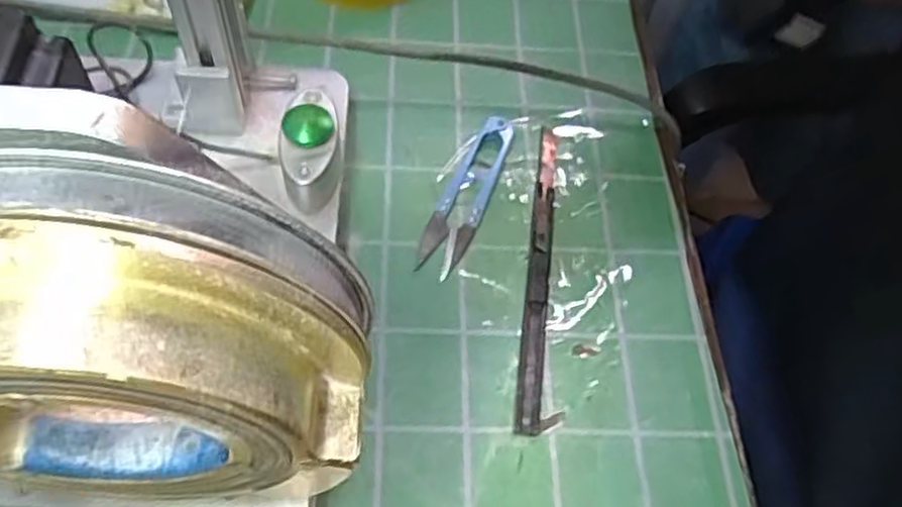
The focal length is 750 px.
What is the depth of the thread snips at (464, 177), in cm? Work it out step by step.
Opposite edges: (510, 121), (438, 280)
Physical size ≈ 9.2 cm
Size in pixels = √((510 − 438)² + (280 − 121)²) = 175 px
Depth = focal length × physical size ÷ size in pixels = 750 × 9.2 ÷ 175 = 39.4 cm
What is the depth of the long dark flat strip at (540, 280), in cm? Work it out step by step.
Opposite edges: (542, 128), (542, 432)
Physical size ≈ 15.3 cm
Size in pixels = 432 − 128 = 304 px
Depth = focal length × physical size ÷ size in pixels = 750 × 15.3 ÷ 304 = 37.7 cm
